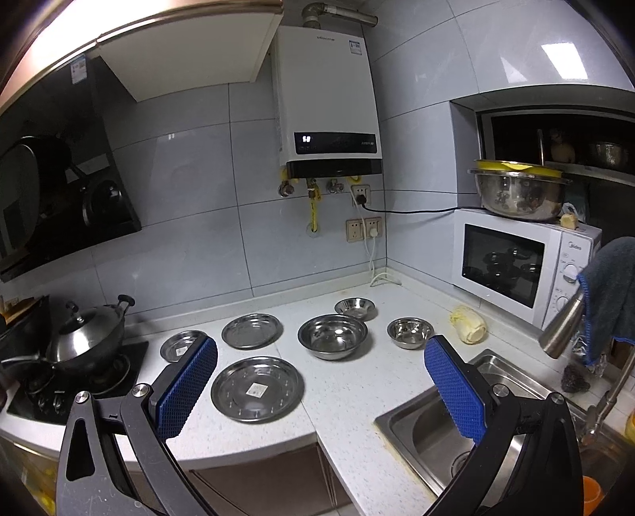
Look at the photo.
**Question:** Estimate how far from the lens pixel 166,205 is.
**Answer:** roughly 72.8 centimeters

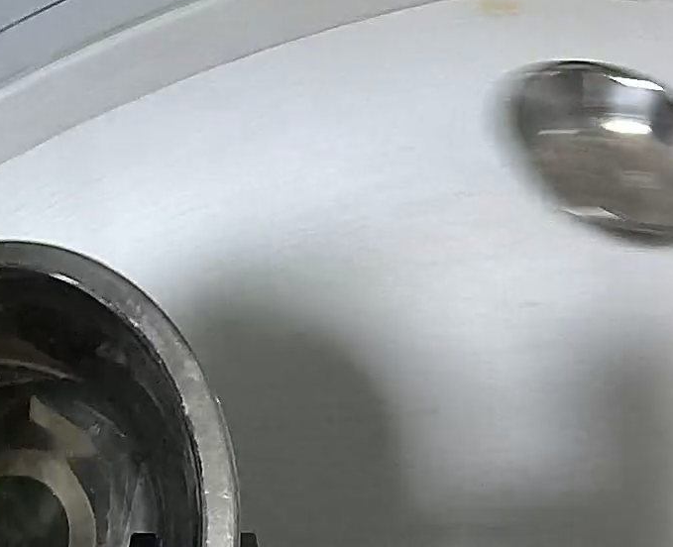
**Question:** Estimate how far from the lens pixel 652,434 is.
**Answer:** roughly 25.7 centimeters

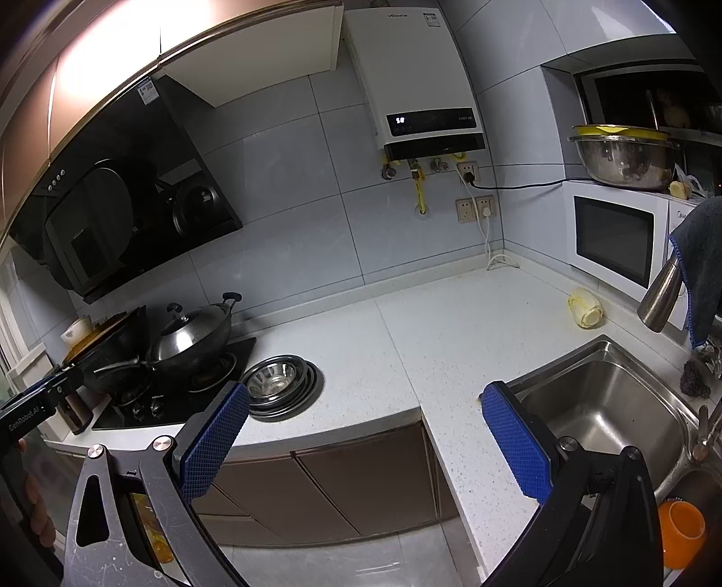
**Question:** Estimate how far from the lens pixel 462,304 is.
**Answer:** roughly 72.5 centimeters

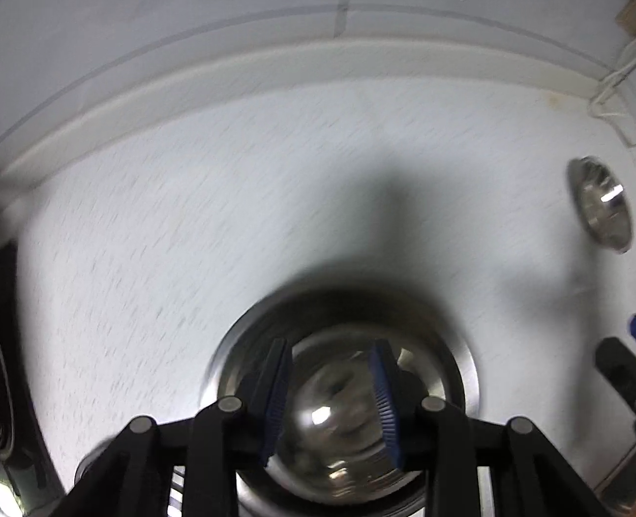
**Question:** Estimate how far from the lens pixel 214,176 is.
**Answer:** roughly 24.1 centimeters

